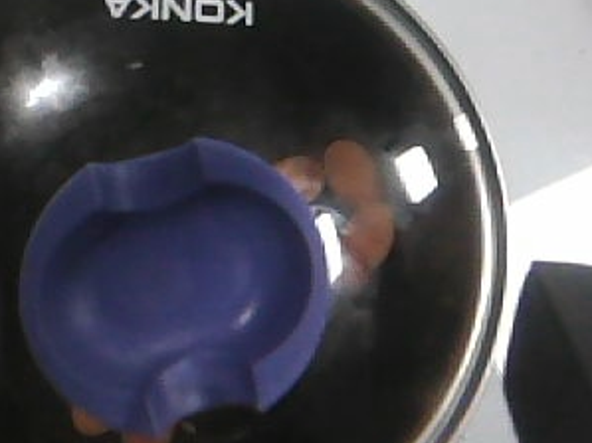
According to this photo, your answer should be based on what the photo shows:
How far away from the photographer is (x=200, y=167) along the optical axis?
188 millimetres

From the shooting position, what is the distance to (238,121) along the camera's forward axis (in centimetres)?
23.4

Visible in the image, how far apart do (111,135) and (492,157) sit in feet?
0.31

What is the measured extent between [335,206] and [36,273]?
3.25 inches

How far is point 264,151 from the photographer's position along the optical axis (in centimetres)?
23.6

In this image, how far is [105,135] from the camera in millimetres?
226

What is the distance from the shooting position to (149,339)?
0.636ft

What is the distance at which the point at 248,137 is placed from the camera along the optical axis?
234 millimetres

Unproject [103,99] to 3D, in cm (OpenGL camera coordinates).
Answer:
(-4.5, 2.9, -22.6)

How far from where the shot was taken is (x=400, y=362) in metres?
0.25

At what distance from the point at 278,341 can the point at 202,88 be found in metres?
0.07

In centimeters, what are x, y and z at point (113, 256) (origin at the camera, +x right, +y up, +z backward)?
(-3.6, -0.7, -19.0)

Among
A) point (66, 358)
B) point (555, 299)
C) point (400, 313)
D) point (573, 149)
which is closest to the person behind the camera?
point (555, 299)

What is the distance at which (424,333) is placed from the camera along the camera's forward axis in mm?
247

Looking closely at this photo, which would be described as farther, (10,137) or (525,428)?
(10,137)

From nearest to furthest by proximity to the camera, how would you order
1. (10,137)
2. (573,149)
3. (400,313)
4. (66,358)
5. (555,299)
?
(555,299), (66,358), (10,137), (400,313), (573,149)

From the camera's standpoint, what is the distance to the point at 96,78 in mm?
226

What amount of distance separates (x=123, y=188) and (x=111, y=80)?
0.152 feet

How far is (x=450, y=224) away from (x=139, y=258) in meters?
0.09

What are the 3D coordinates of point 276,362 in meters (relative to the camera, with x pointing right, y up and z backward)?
(-0.004, -0.027, -0.196)

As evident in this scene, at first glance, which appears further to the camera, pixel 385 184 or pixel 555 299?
pixel 385 184

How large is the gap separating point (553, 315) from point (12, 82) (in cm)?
15.9

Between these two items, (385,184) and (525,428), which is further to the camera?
(385,184)
